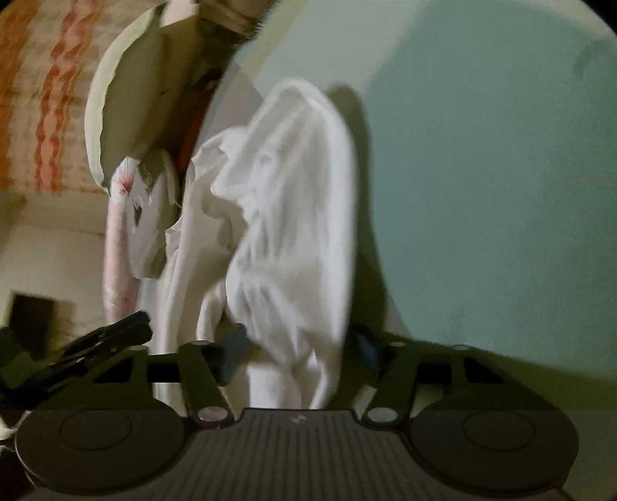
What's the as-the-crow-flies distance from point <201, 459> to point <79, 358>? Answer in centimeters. I get 24.0 centimeters.
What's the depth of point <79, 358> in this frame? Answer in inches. Roughly 7.6 inches.
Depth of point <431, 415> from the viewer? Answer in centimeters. 5.2 centimeters from the camera.
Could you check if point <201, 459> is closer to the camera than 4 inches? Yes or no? yes
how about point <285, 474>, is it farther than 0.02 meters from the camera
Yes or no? yes
